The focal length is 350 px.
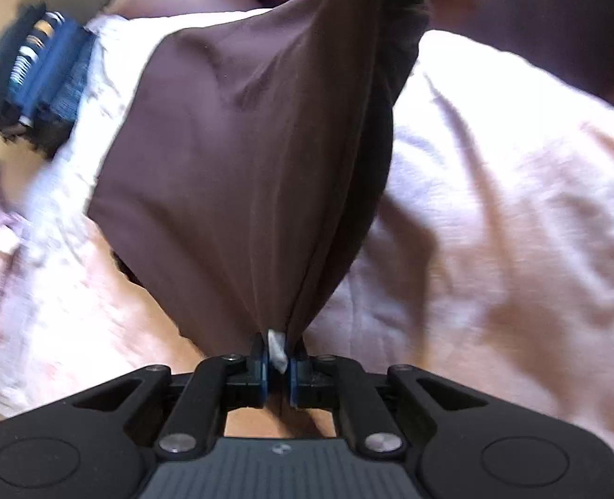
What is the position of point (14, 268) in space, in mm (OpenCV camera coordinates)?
(-908, 50, 811)

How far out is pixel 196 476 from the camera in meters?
0.050

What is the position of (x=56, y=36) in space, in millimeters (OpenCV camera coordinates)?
(-644, -575, 618)

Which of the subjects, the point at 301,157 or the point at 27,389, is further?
the point at 27,389

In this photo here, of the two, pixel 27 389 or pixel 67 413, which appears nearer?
pixel 67 413

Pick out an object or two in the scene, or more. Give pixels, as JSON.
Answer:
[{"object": "brown garment", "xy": [250, 184]}, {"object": "bed", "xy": [499, 221]}]

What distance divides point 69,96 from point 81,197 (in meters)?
0.382

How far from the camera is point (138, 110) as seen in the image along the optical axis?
419 millimetres

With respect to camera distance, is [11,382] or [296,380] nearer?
[296,380]

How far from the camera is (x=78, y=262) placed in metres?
0.581

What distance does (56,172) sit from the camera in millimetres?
781

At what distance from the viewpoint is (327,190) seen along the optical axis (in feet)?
0.368

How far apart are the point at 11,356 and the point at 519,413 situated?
1.343 meters

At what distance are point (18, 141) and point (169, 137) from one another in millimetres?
1077

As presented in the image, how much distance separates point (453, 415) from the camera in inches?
2.58

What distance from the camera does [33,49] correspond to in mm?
575

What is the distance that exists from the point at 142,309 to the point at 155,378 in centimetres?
36.2

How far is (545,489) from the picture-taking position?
0.040 metres
